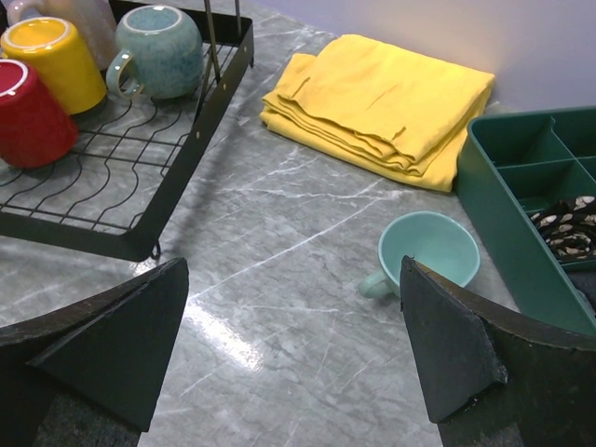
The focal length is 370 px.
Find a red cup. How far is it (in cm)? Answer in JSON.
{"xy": [38, 132], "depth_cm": 39.8}
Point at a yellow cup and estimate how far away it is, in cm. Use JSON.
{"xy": [48, 42], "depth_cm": 41.5}
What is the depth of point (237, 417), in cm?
30.2
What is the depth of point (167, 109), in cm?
50.9
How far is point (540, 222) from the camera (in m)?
0.354
